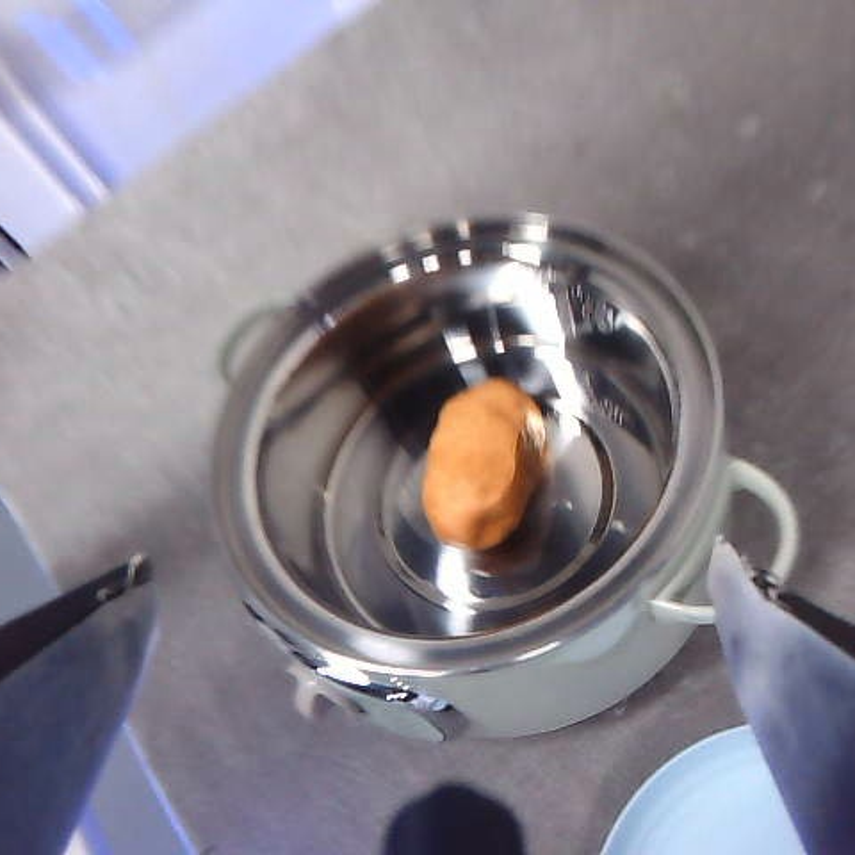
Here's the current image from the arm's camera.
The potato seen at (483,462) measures 6.5 centimetres across.
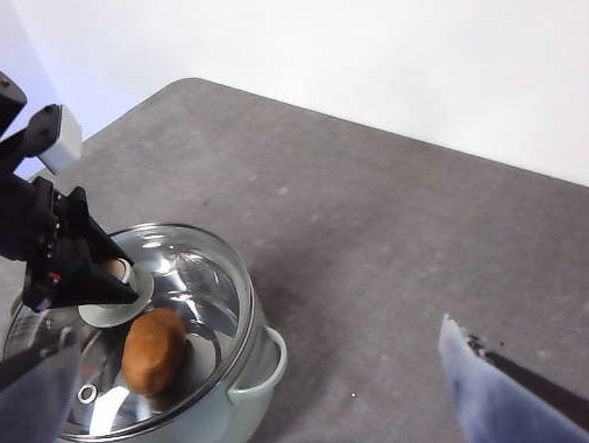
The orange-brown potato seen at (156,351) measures 6.5 centimetres across.
